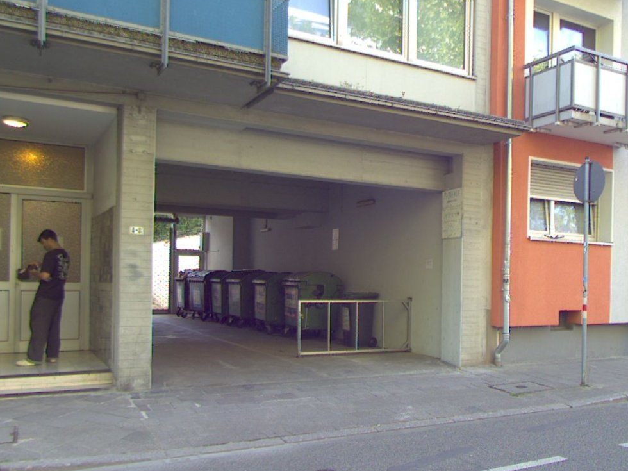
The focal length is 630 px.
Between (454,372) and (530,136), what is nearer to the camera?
(454,372)

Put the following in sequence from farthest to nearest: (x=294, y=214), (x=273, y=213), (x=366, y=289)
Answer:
(x=273, y=213) → (x=294, y=214) → (x=366, y=289)

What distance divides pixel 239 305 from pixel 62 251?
7.86 meters

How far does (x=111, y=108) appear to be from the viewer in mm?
8231

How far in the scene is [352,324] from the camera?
12396 millimetres

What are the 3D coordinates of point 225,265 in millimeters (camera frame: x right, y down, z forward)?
(-2685, 907, 19825)

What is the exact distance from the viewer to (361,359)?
9.85m

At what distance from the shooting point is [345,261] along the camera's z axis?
14.0 metres

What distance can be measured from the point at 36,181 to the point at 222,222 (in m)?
10.5

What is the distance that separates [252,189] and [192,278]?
5.87 m

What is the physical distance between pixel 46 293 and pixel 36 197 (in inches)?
75.0

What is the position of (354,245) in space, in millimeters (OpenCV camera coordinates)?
(884, 225, 13633)

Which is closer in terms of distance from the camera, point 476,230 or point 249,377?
point 249,377

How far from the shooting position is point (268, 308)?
1488 centimetres

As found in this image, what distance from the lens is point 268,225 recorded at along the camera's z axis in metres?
18.2

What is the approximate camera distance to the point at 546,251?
1076cm

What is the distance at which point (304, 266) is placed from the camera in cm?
1589

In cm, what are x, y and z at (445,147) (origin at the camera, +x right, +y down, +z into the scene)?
(212, -136, 1009)

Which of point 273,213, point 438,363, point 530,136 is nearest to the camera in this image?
point 438,363

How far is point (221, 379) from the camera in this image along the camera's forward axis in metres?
8.36

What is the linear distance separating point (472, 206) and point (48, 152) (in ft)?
21.8

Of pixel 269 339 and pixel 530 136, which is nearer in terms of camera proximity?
pixel 530 136

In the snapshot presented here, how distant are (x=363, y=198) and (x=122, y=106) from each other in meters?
6.31
